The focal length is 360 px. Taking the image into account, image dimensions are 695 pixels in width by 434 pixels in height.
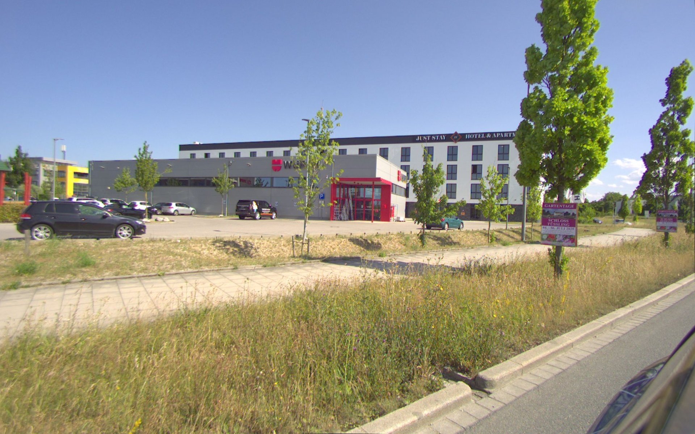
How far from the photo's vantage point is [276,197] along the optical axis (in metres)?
40.4

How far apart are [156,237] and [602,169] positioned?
49.5 ft

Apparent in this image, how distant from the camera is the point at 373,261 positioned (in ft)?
30.1

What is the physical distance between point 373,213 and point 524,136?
28.8 meters

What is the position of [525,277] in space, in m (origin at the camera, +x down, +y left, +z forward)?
(1.36, -3.96, 7.80)

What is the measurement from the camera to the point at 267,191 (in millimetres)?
40772

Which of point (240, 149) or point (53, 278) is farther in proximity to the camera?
point (240, 149)

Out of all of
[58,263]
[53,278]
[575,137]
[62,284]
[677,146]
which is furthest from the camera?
[677,146]

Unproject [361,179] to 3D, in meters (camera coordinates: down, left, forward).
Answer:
(-3.20, -1.83, 36.12)

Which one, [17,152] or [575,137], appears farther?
[17,152]

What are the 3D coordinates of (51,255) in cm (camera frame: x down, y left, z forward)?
(102, 725, 895)

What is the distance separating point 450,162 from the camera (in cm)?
6224

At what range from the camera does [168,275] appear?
675 centimetres

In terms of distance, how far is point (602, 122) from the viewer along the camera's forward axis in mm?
6617

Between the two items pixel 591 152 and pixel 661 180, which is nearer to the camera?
pixel 591 152

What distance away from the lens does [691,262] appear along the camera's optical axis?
9.37 meters

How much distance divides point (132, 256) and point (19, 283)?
3.37 m

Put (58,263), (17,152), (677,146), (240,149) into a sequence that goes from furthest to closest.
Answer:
(240,149) → (17,152) → (677,146) → (58,263)

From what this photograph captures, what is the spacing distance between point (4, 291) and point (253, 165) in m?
36.9

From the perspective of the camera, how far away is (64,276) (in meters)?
6.44

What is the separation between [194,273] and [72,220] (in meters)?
9.88

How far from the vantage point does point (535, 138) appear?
7.92m

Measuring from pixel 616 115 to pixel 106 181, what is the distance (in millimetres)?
57305
